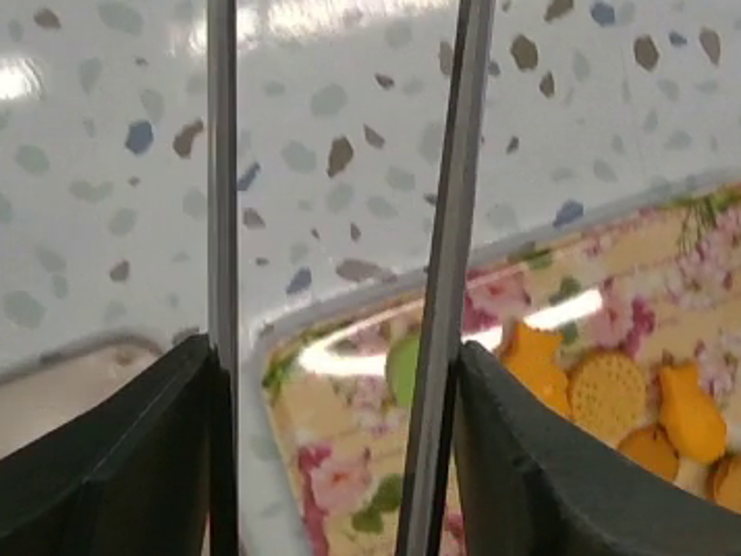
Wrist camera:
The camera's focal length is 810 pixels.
To push the orange cookie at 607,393 aside, should the gripper travel along the right or left part of the frame?
Right.
If the orange cookie slid sideways at a constant speed, which way, right or left, would get it out of the photo later?
Left.
Which side border of the image, left or right, has more space between it and the floral tray at 681,279?
Left.
Between saying the floral tray at 681,279 is on the photo's right and saying it is on the photo's left, which is the mistake, the second or the first?
The second.
